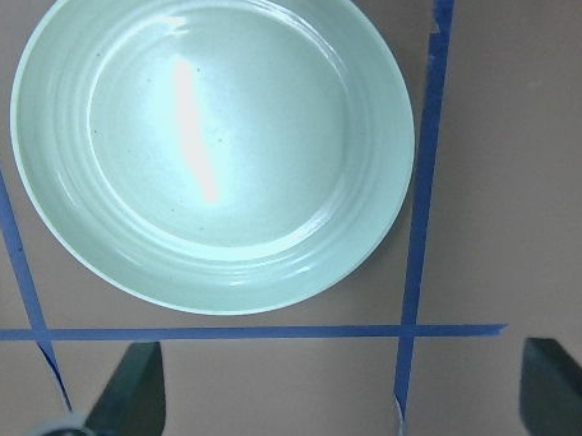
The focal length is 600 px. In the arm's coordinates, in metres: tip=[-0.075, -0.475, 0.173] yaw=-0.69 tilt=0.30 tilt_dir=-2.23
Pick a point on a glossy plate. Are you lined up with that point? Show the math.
Glossy plate: at (213, 123)
Where the gripper would land: (323, 126)
Offset right in the picture ≈ -0.055 m
Offset up in the picture ≈ 0.002 m
Picture right, in the arm's axes = (cos(yaw), sin(yaw)) = (cos(-0.69), sin(-0.69)) = (0.771, -0.637)
Picture up, in the arm's axes = (-sin(yaw), cos(yaw)) = (0.637, 0.771)
Move = offset right * picture right + offset up * picture up = -0.055 * (0.771, -0.637) + 0.002 * (0.637, 0.771) = (-0.041, 0.037) m
Goal = tip + move = (-0.075, -0.475) + (-0.041, 0.037) = (-0.116, -0.438) m
Distance to move = sqrt((-0.041)^2 + 0.037^2) = 0.055 m
Lined up (within 0.02 m)? 0.055 >= 0.02, so no
